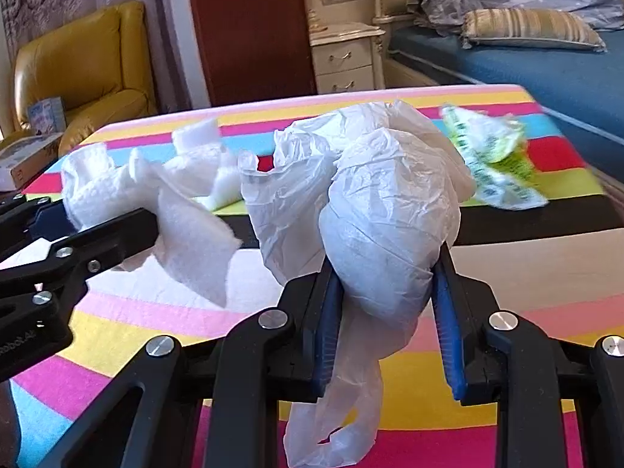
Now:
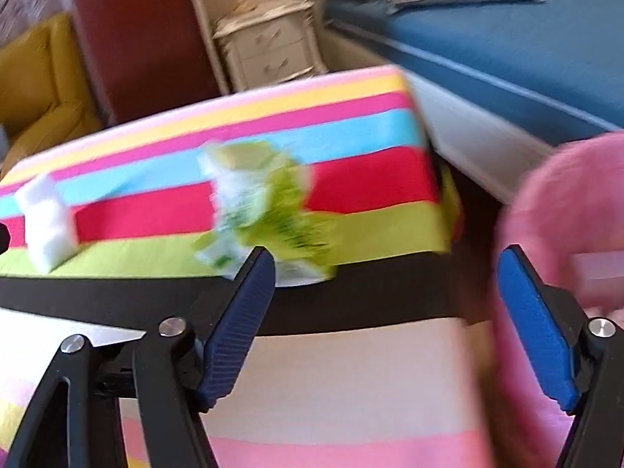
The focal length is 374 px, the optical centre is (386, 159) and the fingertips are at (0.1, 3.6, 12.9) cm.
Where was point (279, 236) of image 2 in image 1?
[511, 173]
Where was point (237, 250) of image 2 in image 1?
[493, 176]
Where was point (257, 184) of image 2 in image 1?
[508, 131]
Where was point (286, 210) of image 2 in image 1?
[518, 155]
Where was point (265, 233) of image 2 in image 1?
[501, 170]
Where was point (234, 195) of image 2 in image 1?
[484, 139]
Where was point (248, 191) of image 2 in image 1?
[497, 137]
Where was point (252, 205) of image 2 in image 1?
[501, 147]
